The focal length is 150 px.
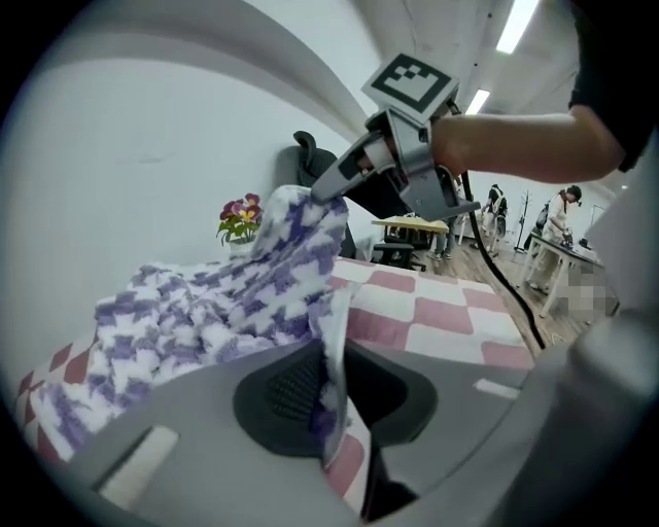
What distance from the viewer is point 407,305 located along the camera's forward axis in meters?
0.209

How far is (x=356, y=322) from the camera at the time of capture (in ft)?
0.599

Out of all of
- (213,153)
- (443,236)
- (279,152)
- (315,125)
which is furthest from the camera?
(443,236)

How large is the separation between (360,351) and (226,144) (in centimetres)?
56.4

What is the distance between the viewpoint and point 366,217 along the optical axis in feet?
5.207

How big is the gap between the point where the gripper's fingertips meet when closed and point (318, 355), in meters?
0.022

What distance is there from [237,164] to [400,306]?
0.553 meters

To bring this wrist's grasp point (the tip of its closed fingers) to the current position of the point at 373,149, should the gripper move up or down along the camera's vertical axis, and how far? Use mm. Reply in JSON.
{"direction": "up", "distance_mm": 158}

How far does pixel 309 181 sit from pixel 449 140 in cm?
45.5

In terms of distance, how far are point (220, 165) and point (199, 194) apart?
106 mm

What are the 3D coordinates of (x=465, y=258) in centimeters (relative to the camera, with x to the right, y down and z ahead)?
(242.5, -7.8, 220.6)

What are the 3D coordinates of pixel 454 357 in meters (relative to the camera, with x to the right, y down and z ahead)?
(0.134, 0.101, 0.122)

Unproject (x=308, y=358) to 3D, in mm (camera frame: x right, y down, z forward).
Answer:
(-12, 58, 86)

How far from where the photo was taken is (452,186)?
11.6cm

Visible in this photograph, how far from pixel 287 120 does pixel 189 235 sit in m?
0.571

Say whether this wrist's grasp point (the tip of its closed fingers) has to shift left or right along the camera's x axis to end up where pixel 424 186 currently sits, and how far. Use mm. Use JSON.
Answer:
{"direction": "right", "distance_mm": 81}

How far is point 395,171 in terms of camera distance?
5.43 inches

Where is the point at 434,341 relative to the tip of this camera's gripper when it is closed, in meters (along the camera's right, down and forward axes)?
(0.113, 0.036, 0.037)

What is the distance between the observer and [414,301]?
0.216 meters

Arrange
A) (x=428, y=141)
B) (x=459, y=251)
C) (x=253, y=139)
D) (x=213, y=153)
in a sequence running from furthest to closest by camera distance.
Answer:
(x=459, y=251)
(x=253, y=139)
(x=213, y=153)
(x=428, y=141)

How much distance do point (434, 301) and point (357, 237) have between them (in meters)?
1.261

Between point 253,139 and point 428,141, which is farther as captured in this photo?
point 253,139

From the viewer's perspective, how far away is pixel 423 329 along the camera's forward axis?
0.536 feet

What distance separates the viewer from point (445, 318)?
177 millimetres

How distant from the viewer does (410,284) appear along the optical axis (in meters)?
0.261

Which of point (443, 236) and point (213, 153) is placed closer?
point (213, 153)

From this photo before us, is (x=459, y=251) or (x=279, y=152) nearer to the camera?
(x=279, y=152)
